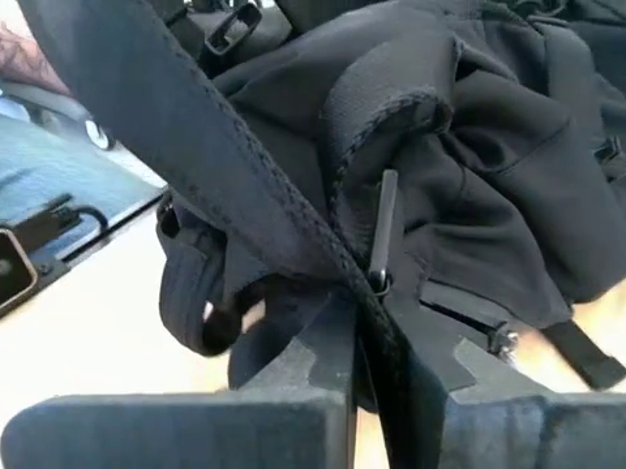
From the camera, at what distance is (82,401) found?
0.111 feet

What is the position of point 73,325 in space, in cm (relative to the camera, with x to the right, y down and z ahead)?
(-13.4, 5.1, 24.0)

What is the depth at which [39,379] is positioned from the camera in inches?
8.50

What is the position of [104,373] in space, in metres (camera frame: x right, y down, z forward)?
(-0.107, 0.072, 0.221)

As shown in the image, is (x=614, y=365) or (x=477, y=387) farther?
(x=614, y=365)

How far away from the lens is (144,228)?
29.9 centimetres

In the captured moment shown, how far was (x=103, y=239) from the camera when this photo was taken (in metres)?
0.291

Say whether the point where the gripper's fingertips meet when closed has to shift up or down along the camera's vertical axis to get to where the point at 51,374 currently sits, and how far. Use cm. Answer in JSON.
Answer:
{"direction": "down", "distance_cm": 5.3}

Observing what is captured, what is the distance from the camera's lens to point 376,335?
0.087 m

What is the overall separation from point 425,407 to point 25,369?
0.230 metres

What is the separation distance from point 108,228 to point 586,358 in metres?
0.317

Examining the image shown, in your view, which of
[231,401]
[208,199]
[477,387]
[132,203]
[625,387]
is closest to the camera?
[231,401]

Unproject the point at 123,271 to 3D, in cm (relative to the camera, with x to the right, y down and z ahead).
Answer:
(-11.9, 2.3, 27.0)

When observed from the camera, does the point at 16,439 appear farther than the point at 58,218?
No

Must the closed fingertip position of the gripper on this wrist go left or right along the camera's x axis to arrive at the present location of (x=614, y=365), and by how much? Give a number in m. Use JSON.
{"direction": "right", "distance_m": 0.159}

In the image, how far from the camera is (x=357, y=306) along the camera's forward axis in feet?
0.292

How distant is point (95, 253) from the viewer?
0.279 meters

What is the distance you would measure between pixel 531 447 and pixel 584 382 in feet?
0.805

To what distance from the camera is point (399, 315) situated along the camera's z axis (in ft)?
0.276

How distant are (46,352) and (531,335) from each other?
0.277m

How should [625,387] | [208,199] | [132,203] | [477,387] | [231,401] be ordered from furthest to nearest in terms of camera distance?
1. [132,203]
2. [625,387]
3. [208,199]
4. [477,387]
5. [231,401]

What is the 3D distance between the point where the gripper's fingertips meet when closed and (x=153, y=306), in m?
0.182

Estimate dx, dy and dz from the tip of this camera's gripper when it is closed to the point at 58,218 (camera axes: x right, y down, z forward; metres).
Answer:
(-0.172, -0.029, 0.156)

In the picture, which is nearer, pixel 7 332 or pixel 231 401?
pixel 231 401

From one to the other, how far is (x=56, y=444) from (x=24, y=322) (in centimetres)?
25.1

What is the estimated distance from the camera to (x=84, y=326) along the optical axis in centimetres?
24.0
